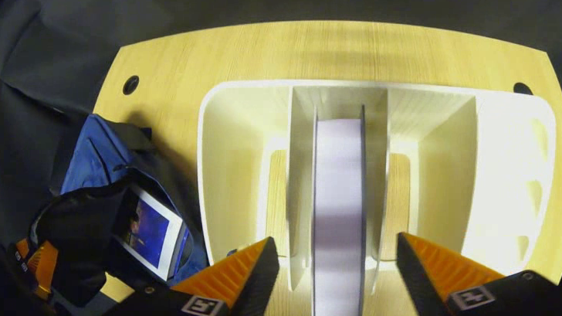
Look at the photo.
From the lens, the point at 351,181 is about 132 millimeters away.
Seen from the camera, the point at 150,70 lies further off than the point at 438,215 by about 239 millimeters.
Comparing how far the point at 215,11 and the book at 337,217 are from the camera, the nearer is the book at 337,217.
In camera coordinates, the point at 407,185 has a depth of 330 millimeters.
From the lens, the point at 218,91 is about 211 millimeters away.
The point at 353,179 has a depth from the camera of 132 millimeters.
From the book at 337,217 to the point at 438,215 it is 203 millimeters.
